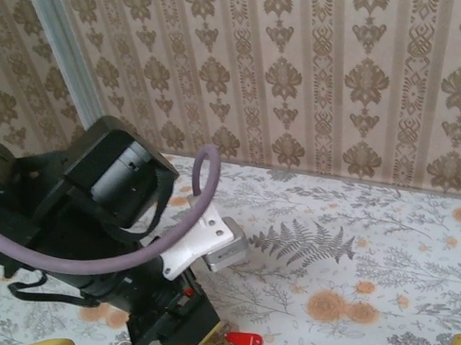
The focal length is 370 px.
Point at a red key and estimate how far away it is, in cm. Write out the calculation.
Location: (249, 341)
Edges: (228, 340), (262, 343)
Apparent size = sqrt((262 - 228)^2 + (343 - 340)^2) = 34 px
Actual size ≈ 3.9 cm
Depth = focal length * actual size / apparent size = 370 * 3.9 / 34 = 42.4 cm
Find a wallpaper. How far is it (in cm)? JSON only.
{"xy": [11, 95], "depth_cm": 73.4}
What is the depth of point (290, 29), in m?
0.582
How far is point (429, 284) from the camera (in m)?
0.445
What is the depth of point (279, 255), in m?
0.514
